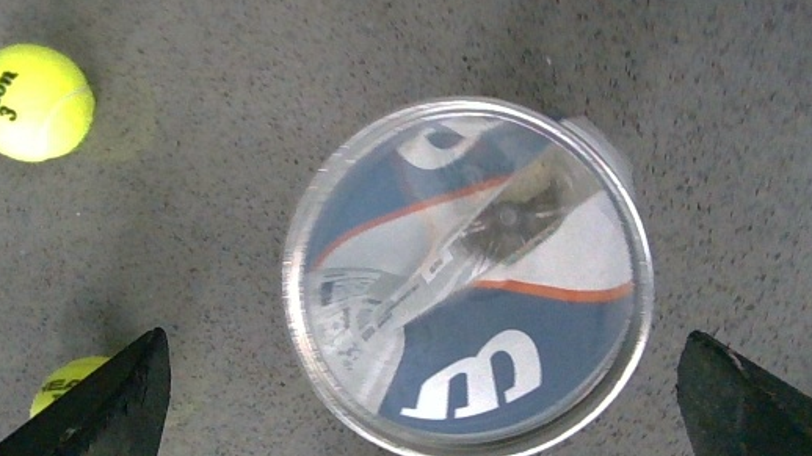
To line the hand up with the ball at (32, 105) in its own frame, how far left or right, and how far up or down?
19.2 cm left, 4.7 cm down.
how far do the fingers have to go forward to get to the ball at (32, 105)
25.8 cm.
